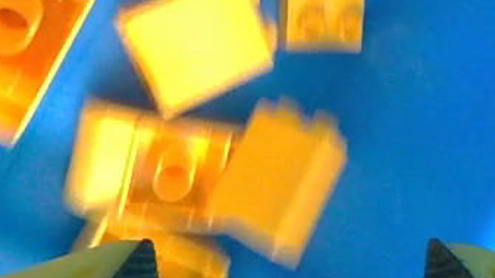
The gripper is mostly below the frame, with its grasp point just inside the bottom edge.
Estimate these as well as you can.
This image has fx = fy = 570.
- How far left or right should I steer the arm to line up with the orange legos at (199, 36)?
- Left: 2.8 cm.
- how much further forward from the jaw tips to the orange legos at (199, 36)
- Approx. 9.0 cm.
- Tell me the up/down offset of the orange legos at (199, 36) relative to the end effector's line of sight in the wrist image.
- Up: 0.1 cm.
